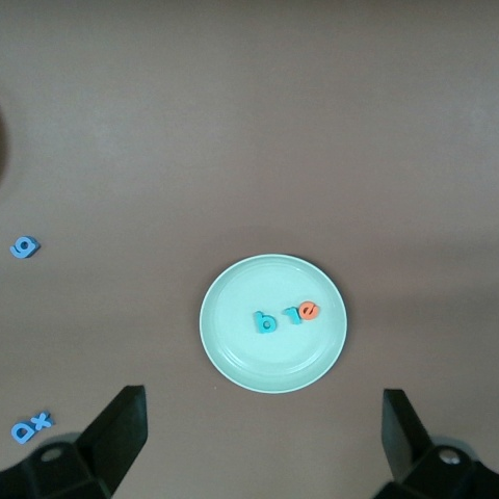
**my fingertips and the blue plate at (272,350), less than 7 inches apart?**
no

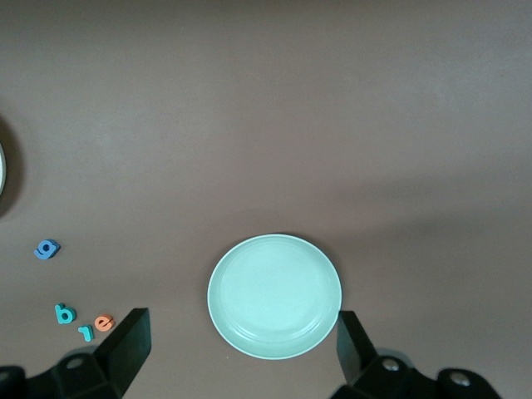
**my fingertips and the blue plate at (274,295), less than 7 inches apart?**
no

